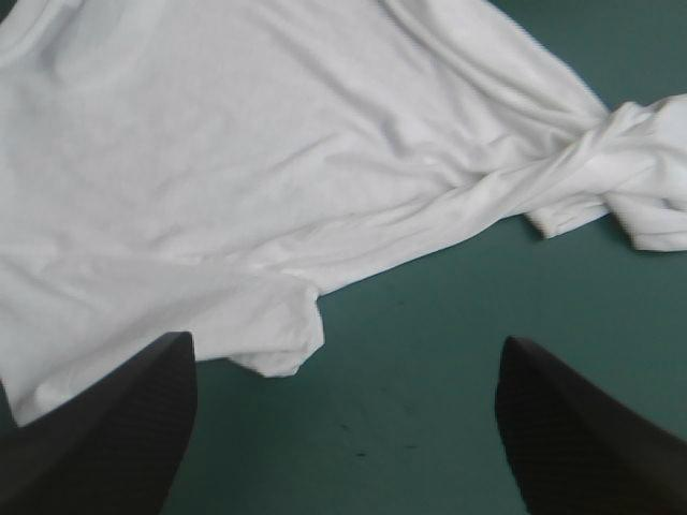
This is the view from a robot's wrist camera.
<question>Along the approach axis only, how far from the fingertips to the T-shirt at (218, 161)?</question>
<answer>About 25cm</answer>
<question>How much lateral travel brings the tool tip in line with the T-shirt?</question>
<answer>Left: 9cm</answer>
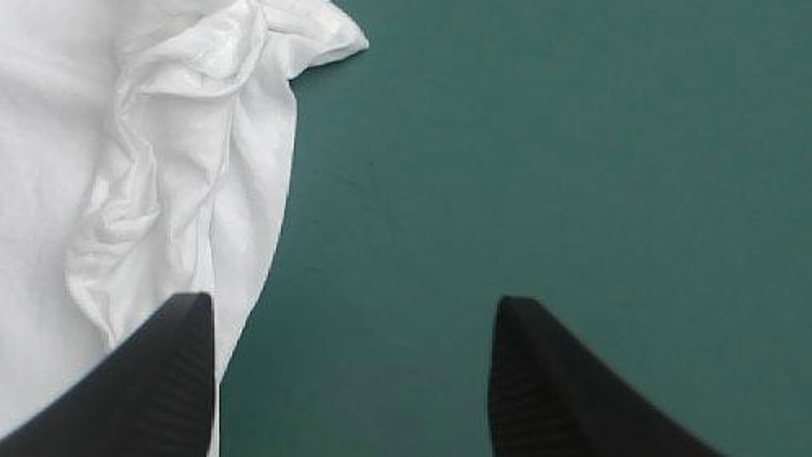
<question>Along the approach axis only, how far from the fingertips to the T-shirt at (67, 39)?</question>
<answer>About 24cm</answer>
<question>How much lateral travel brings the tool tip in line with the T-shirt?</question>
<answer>Left: 12cm</answer>
